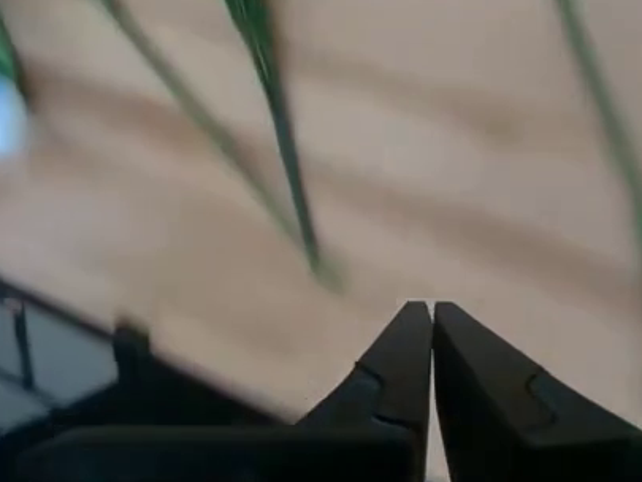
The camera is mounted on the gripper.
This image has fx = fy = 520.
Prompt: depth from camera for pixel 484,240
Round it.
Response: 23 cm

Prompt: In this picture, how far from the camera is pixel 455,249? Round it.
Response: 24 cm

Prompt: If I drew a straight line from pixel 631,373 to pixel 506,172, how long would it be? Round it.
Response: 11 cm

